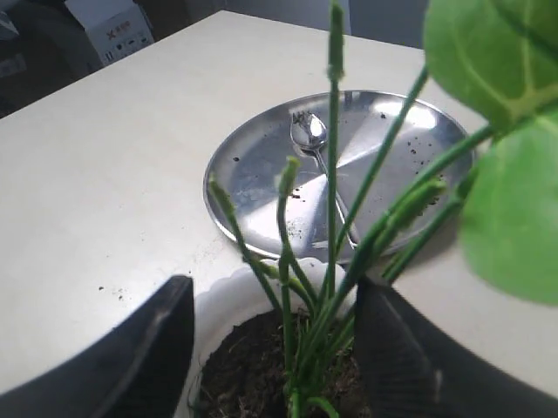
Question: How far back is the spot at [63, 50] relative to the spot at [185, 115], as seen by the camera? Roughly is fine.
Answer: 99 centimeters

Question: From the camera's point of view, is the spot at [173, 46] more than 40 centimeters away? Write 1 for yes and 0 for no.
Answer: 1

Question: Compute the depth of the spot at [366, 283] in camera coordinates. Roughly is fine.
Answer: 11 centimeters

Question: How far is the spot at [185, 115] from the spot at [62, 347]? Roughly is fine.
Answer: 33 centimeters

